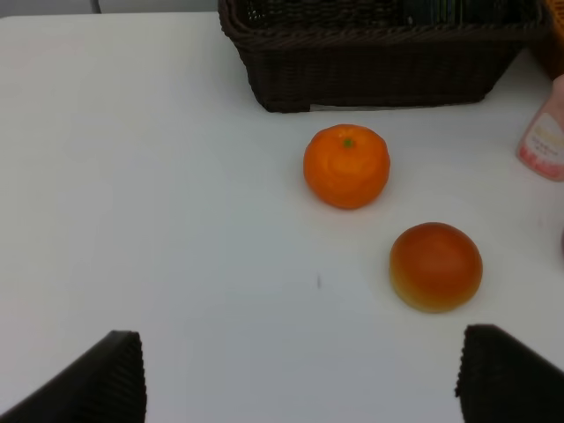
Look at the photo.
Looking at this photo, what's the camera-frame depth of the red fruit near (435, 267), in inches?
14.0 inches.

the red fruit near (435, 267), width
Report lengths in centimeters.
6.1 centimeters.

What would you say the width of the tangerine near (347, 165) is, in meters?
0.068 meters.

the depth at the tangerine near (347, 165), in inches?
16.2 inches.

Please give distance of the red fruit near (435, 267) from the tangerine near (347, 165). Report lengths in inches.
4.2 inches.

